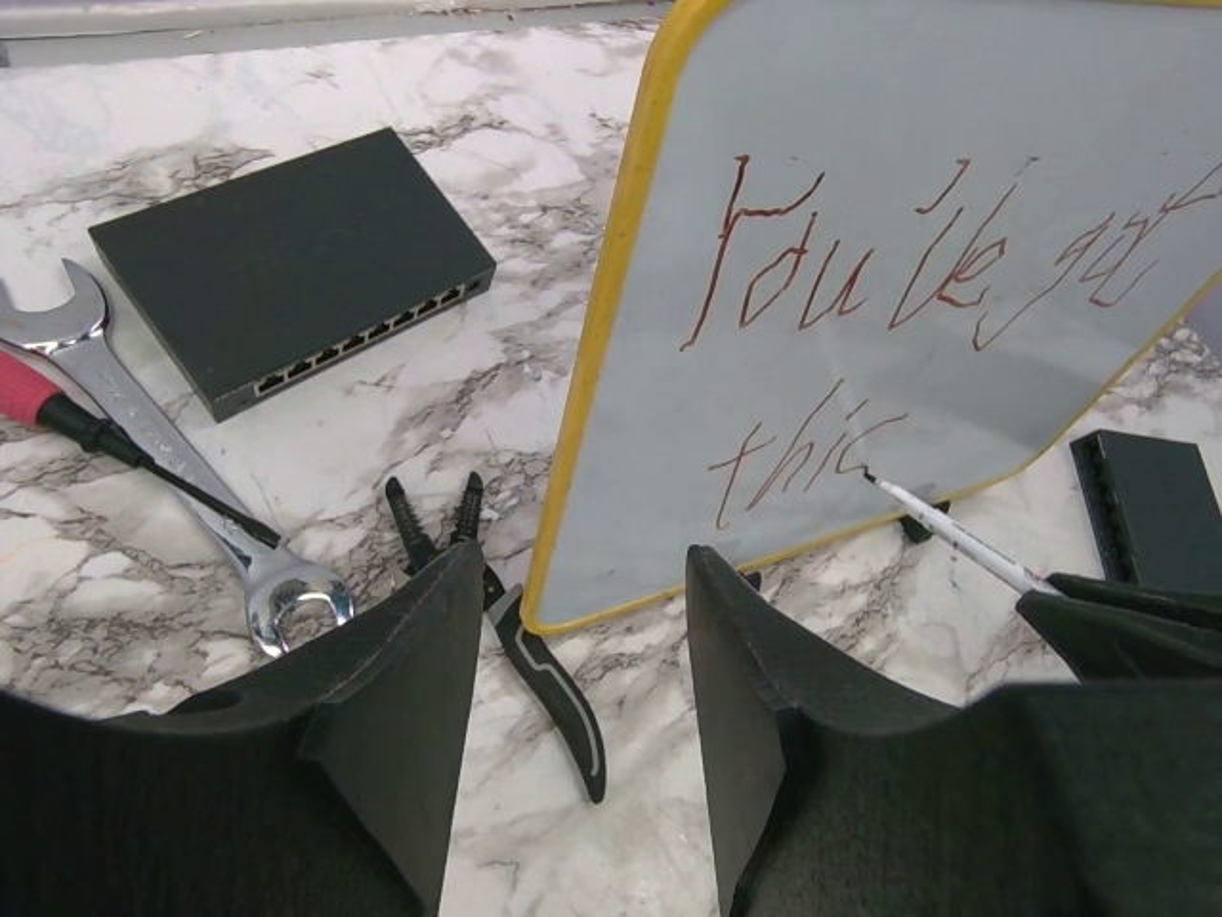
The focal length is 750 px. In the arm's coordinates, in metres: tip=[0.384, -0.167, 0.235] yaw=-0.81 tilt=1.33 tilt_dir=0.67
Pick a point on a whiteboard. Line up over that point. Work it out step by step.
Whiteboard: pixel (909, 220)
Spot straight below the gripper: (446, 704)
Offset right in the picture ≈ 0.093 m
Offset up in the picture ≈ 0.108 m
Picture right, in the arm's axes = (cos(yaw), sin(yaw)) = (cos(-0.81), sin(-0.81)) = (0.689, -0.724)
Picture up, in the arm's axes = (-sin(yaw), cos(yaw)) = (0.724, 0.689)
Move = offset right × picture right + offset up × picture up = 0.093 × (0.689, -0.724) + 0.108 × (0.724, 0.689) = (0.142, 0.007) m
Target = tip + move = (0.384, -0.167) + (0.142, 0.007) = (0.526, -0.160) m
Distance to move = √(0.142² + 0.007²) = 0.142 m
Already lined up (within 0.02 m)? 0.142 ≥ 0.02, so no
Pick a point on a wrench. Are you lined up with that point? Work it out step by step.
Wrench: pixel (65, 335)
Spot straight below the gripper: (446, 704)
Offset right in the picture ≈ -0.183 m
Offset up in the picture ≈ 0.147 m
Picture right, in the arm's axes = (cos(yaw), sin(yaw)) = (cos(-0.81), sin(-0.81)) = (0.689, -0.724)
Picture up, in the arm's axes = (-sin(yaw), cos(yaw)) = (0.724, 0.689)
Move = offset right × picture right + offset up × picture up = -0.183 × (0.689, -0.724) + 0.147 × (0.724, 0.689) = (-0.020, 0.234) m
Target = tip + move = (0.384, -0.167) + (-0.020, 0.234) = (0.364, 0.067) m
Distance to move = √((-0.020)² + 0.234²) = 0.235 m
Lined up (within 0.02 m)? 0.235 ≥ 0.02, so no
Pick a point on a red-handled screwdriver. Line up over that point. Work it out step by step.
Red-handled screwdriver: pixel (31, 400)
Spot straight below the gripper: (446, 704)
Offset right in the picture ≈ -0.182 m
Offset up in the picture ≈ 0.109 m
Picture right, in the arm's axes = (cos(yaw), sin(yaw)) = (cos(-0.81), sin(-0.81)) = (0.689, -0.724)
Picture up, in the arm's axes = (-sin(yaw), cos(yaw)) = (0.724, 0.689)
Move = offset right × picture right + offset up × picture up = -0.182 × (0.689, -0.724) + 0.109 × (0.724, 0.689) = (-0.046, 0.207) m
Target = tip + move = (0.384, -0.167) + (-0.046, 0.207) = (0.338, 0.040) m
Distance to move = √((-0.046)² + 0.207²) = 0.212 m
Already lined up (within 0.02 m)? 0.212 ≥ 0.02, so no
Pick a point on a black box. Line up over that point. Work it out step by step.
Black box: pixel (264, 276)
Spot straight below the gripper: (446, 704)
Offset right in the picture ≈ -0.107 m
Offset up in the picture ≈ 0.186 m
Picture right, in the arm's axes = (cos(yaw), sin(yaw)) = (cos(-0.81), sin(-0.81)) = (0.689, -0.724)
Picture up, in the arm's axes = (-sin(yaw), cos(yaw)) = (0.724, 0.689)
Move = offset right × picture right + offset up × picture up = -0.107 × (0.689, -0.724) + 0.186 × (0.724, 0.689) = (0.061, 0.206) m
Target = tip + move = (0.384, -0.167) + (0.061, 0.206) = (0.445, 0.039) m
Distance to move = √(0.061² + 0.206²) = 0.215 m
Already lined up (within 0.02 m)? 0.215 ≥ 0.02, so no
